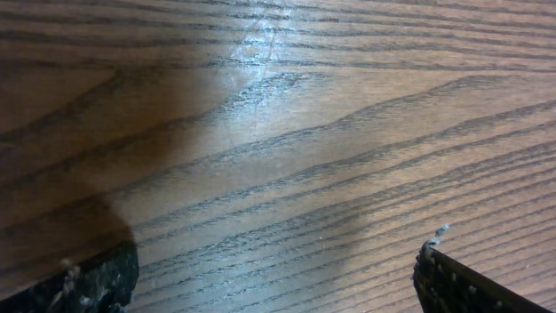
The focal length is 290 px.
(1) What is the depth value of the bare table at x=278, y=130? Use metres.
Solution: 0.101 m
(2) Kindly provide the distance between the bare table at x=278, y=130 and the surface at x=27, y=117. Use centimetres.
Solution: 7.3 cm
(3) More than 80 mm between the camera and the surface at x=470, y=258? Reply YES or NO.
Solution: YES
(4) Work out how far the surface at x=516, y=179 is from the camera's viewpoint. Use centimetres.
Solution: 14.4 cm
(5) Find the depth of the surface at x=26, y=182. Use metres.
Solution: 0.083 m
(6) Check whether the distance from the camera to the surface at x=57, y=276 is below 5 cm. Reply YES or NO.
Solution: NO
